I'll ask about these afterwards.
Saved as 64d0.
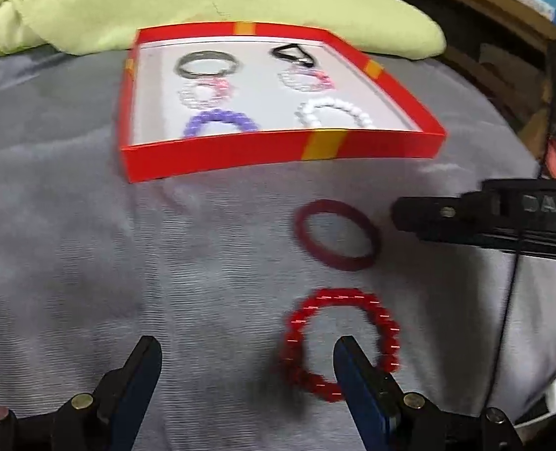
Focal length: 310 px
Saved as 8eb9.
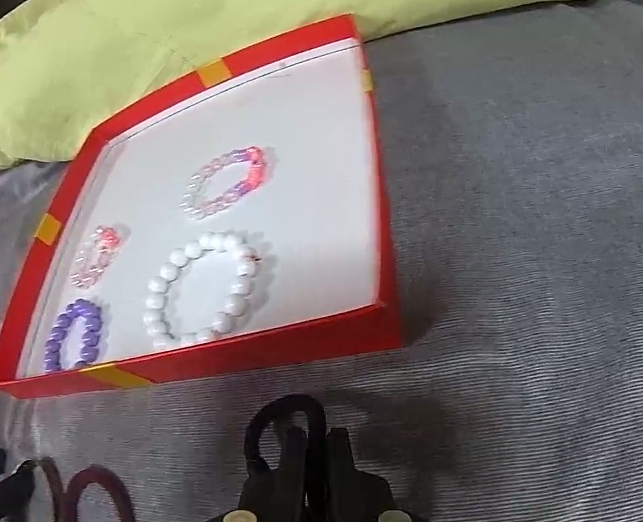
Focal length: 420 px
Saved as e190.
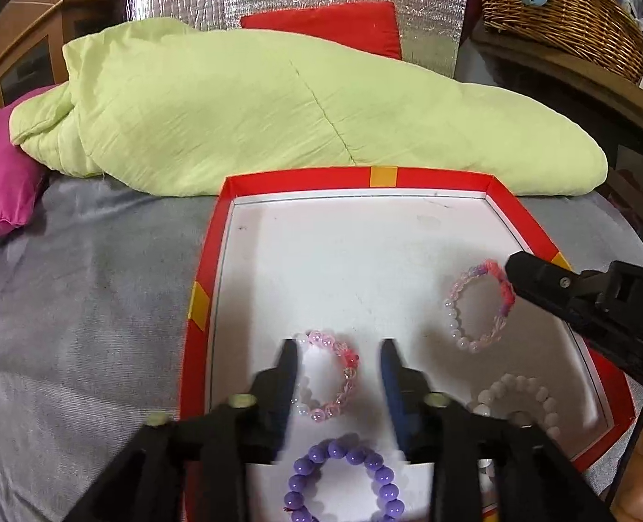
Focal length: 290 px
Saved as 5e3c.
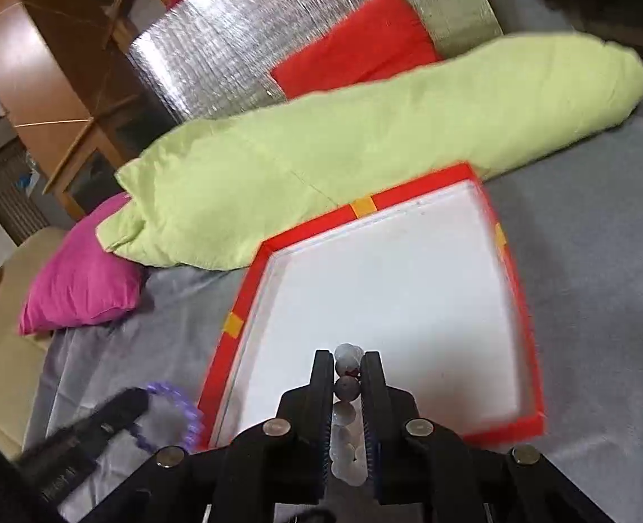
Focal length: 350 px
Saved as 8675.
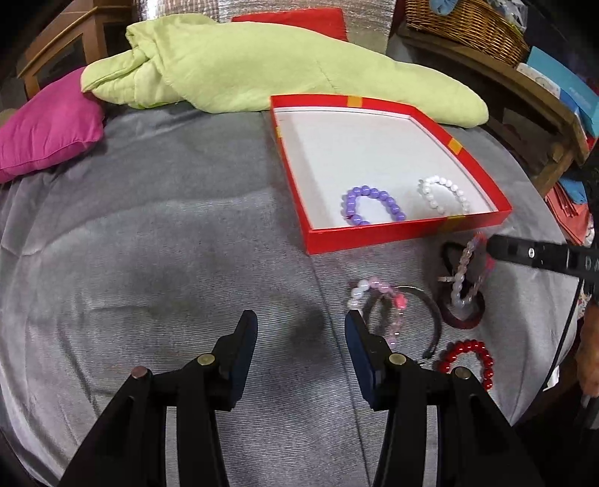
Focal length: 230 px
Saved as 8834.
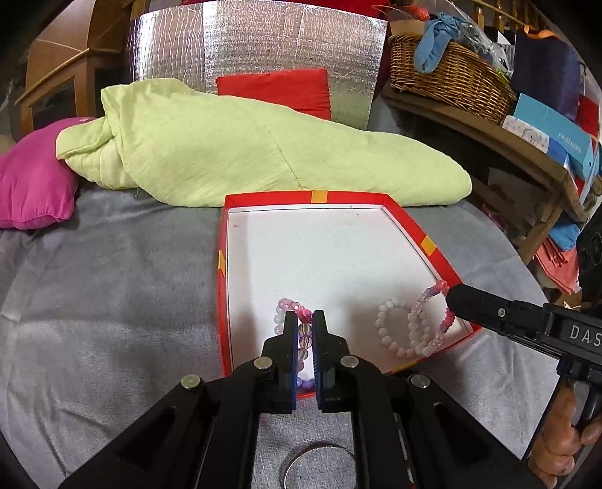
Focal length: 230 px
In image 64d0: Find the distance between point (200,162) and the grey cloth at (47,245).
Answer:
0.11 m.
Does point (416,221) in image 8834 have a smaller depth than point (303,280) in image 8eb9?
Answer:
Nope.
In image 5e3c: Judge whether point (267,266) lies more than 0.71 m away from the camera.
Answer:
Nope.
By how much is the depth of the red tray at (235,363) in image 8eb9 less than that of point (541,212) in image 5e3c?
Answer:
0.10 m.
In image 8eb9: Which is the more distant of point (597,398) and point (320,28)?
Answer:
Point (320,28).
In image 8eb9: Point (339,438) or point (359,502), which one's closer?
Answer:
Point (359,502).
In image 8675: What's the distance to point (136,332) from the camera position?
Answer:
0.13 m.
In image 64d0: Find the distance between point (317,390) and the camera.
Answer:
0.12 m.
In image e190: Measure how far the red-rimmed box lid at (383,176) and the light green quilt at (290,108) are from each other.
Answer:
0.11 m.
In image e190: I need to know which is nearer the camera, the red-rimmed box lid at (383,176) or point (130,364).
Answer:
Point (130,364).
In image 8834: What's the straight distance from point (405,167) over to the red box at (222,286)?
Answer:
0.37 m.
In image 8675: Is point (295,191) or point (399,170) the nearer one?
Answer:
Point (295,191).
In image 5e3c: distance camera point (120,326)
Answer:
0.66 m.
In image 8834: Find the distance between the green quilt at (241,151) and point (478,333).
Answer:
0.41 m.
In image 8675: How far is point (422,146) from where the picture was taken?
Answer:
0.28 m.
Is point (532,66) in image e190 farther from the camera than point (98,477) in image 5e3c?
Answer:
Yep.
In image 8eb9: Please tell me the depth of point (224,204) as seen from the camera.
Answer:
0.23 m.
